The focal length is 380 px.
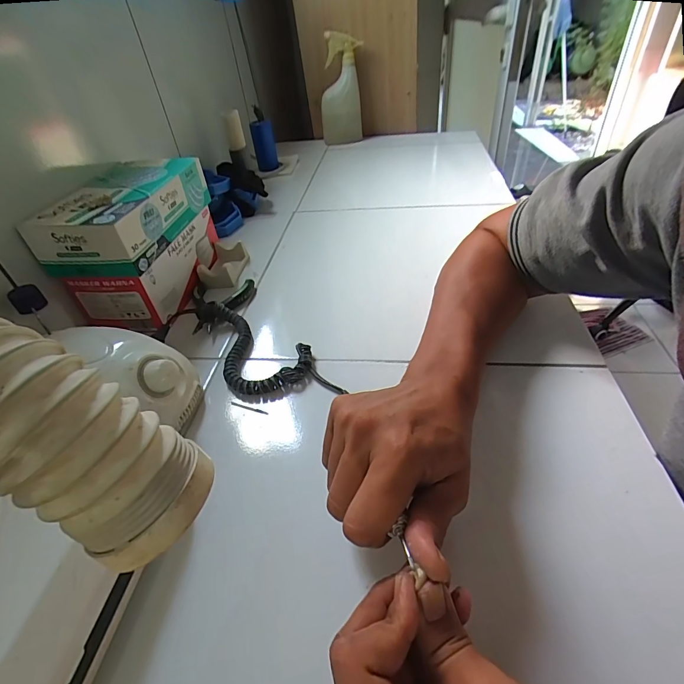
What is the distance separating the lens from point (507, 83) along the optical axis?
109.7 centimetres

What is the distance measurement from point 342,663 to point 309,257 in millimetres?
749

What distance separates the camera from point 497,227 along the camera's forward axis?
411 mm

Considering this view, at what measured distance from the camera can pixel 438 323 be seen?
348 millimetres

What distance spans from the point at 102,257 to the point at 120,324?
0.332 ft

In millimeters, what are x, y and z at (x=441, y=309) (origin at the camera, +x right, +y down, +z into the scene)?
(94, -30, 360)

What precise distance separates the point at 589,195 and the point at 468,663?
12.84 inches

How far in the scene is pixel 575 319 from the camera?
41.5cm

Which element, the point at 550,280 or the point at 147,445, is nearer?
the point at 147,445

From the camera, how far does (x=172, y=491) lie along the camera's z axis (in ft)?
0.555

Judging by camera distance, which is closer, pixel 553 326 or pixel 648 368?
pixel 553 326

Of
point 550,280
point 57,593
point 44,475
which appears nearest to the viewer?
point 44,475

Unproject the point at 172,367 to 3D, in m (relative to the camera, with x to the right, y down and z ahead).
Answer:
(-0.151, 0.022, 0.341)

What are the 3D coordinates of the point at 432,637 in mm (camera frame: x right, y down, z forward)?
(42, 137, 177)

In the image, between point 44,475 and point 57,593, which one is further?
point 57,593

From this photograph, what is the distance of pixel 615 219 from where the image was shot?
11.07 inches

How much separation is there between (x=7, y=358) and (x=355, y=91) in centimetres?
114.2

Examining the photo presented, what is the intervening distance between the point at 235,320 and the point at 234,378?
10.1 centimetres

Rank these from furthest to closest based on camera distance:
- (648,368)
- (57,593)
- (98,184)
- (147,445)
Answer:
(648,368) → (98,184) → (57,593) → (147,445)

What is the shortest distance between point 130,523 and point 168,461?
0.027 m

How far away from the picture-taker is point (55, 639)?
0.196m

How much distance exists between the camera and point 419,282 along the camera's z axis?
42.14 inches

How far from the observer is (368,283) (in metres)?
0.993
